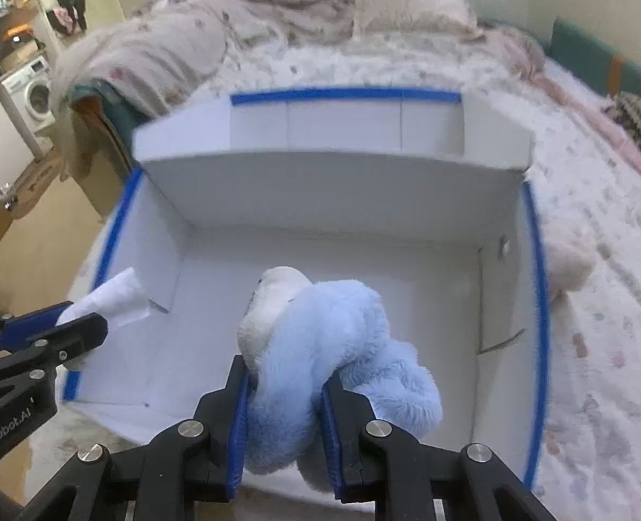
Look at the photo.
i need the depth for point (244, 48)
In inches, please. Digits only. 35.0
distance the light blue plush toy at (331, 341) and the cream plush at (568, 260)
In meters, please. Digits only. 0.298
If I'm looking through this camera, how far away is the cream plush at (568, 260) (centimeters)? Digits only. 26.7
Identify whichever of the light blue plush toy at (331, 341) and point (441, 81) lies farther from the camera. point (441, 81)
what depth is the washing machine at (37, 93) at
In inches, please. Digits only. 69.1
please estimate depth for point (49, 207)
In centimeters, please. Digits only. 142.4
